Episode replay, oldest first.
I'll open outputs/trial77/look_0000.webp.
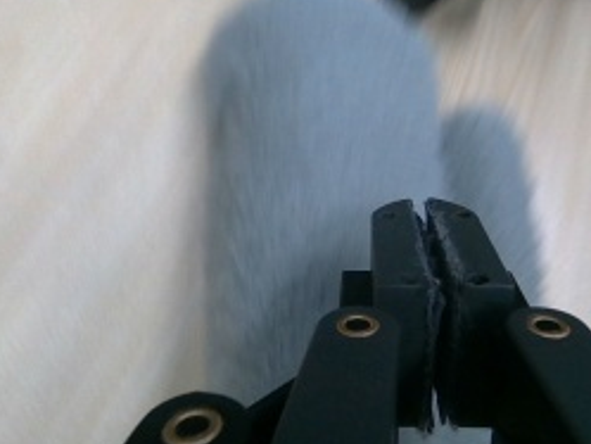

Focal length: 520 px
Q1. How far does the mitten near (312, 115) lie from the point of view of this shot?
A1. 15.4 centimetres

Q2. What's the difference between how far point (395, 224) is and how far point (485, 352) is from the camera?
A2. 2.5 centimetres

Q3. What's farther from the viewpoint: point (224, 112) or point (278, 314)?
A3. Point (224, 112)

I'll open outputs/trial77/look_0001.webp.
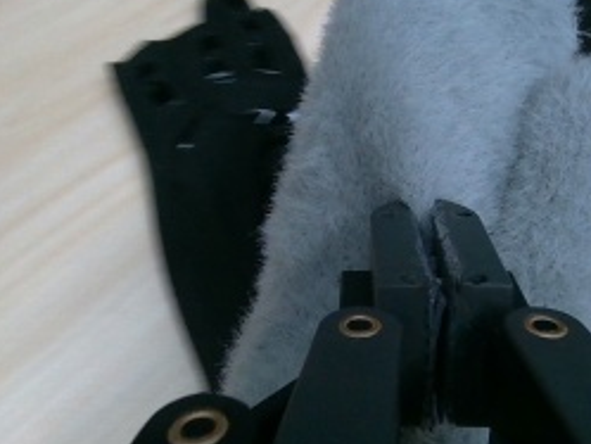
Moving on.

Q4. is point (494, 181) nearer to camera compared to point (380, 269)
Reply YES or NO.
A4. NO

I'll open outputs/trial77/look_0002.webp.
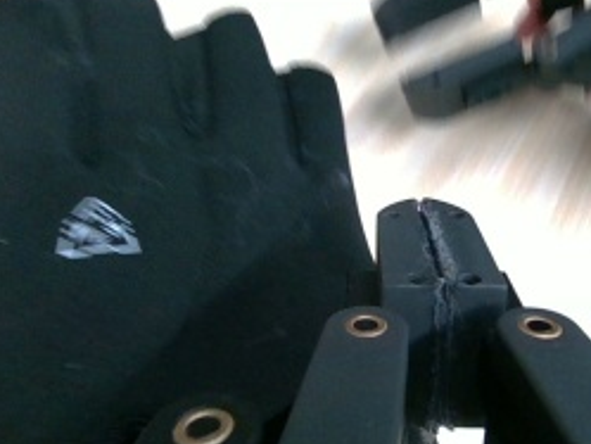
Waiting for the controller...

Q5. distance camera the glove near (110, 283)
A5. 14.2 centimetres

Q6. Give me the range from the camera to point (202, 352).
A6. 14.1 centimetres

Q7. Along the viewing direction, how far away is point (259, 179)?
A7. 17.9 centimetres

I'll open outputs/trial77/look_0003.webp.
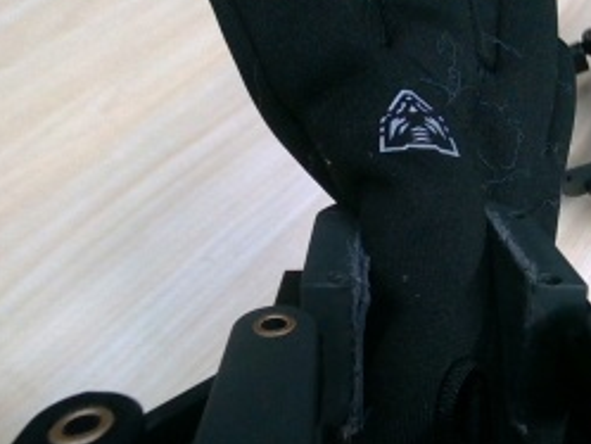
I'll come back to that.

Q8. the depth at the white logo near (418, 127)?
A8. 9.1 centimetres

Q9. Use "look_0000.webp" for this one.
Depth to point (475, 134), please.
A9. 16.9 centimetres

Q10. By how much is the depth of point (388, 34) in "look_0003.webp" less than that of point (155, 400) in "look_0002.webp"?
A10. 2.7 centimetres

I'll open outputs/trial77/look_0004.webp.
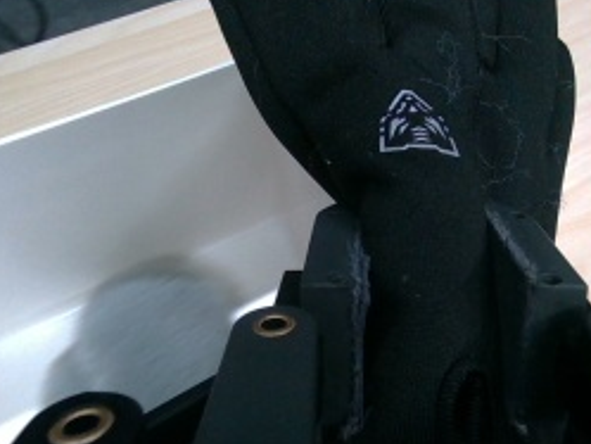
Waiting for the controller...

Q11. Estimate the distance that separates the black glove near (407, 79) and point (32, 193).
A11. 20.2 centimetres

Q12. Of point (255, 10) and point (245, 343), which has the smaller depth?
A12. Point (245, 343)

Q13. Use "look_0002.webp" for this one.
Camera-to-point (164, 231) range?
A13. 16.2 centimetres

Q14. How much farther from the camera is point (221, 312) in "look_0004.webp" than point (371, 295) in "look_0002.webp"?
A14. 23.5 centimetres

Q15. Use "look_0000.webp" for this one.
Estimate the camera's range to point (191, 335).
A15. 13.7 centimetres

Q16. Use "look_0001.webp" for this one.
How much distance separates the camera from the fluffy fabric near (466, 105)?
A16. 12.1 centimetres

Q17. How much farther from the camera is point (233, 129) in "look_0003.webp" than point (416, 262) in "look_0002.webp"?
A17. 23.2 centimetres

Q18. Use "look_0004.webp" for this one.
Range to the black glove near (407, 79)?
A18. 9.6 centimetres

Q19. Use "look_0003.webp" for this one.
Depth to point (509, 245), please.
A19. 8.1 centimetres

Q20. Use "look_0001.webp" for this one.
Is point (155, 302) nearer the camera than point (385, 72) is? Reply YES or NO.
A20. NO

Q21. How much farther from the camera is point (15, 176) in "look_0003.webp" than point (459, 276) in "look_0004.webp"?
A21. 21.9 centimetres

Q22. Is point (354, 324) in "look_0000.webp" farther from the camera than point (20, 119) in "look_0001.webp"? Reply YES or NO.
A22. NO

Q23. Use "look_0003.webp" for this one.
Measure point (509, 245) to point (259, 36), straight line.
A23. 6.0 centimetres

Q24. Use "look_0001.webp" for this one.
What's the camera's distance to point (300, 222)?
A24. 12.9 centimetres

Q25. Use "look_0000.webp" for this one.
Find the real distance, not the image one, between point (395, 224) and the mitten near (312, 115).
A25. 6.3 centimetres

